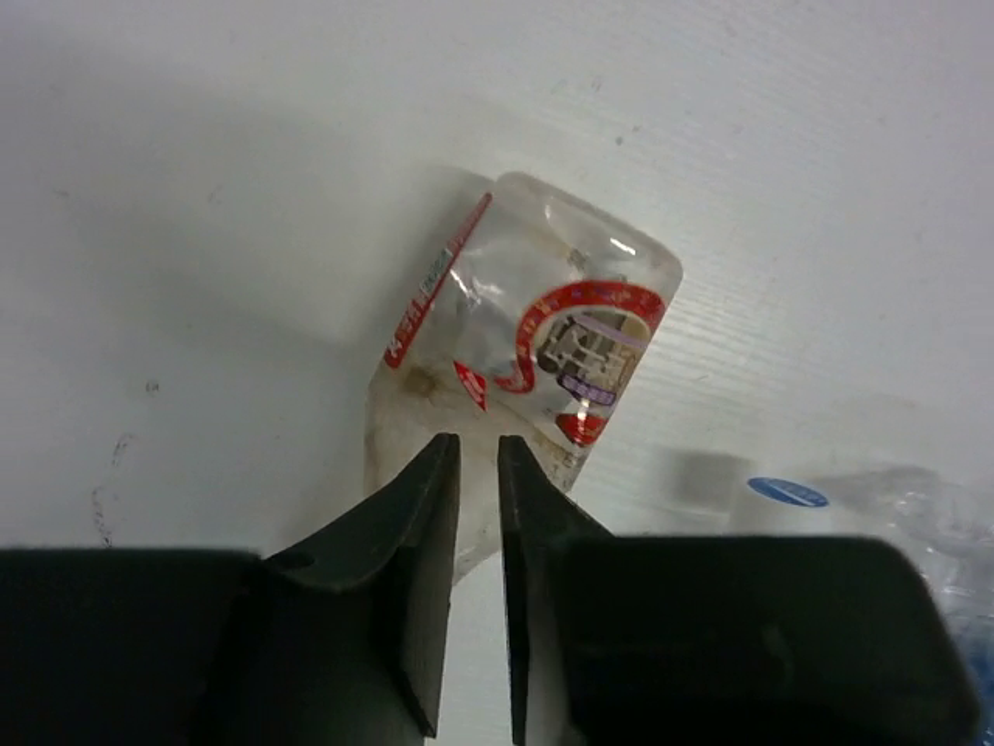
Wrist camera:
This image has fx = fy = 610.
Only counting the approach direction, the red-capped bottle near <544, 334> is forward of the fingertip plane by 2.9 centimetres.
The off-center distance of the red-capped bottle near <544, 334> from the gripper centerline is 1.7 centimetres right.
